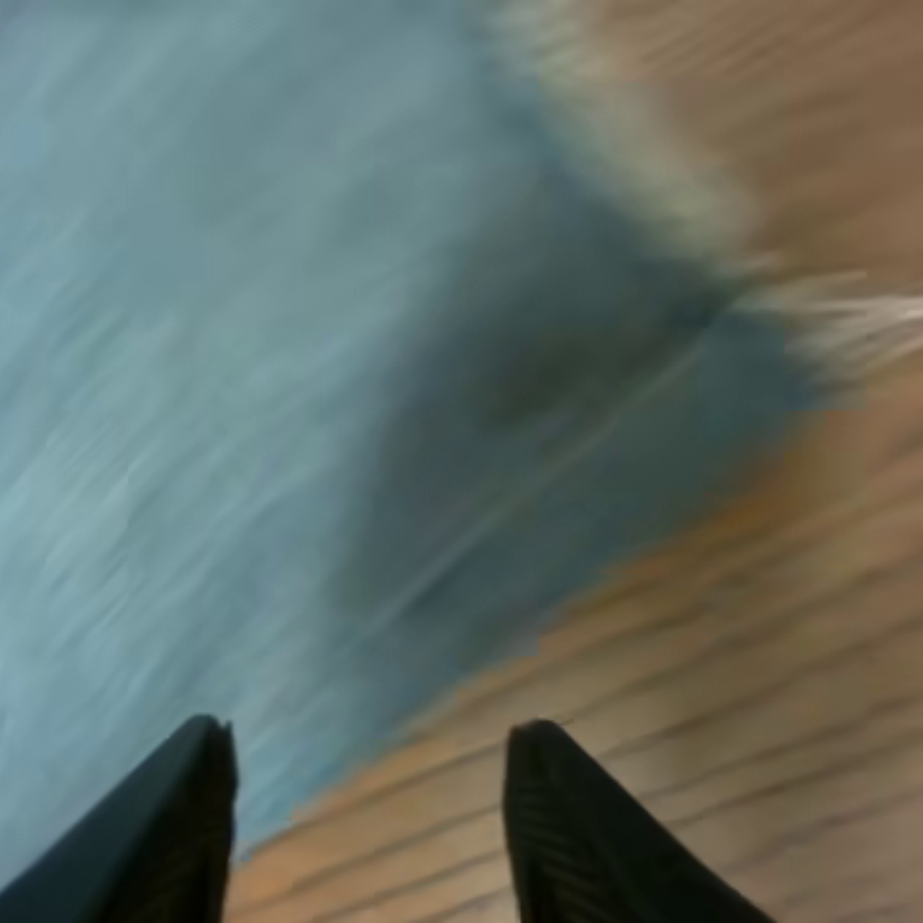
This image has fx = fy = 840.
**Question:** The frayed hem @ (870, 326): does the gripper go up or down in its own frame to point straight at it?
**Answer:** Up.

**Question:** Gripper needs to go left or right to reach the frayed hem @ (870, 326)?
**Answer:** Right.

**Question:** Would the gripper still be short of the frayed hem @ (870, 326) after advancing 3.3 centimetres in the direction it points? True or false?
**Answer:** True.

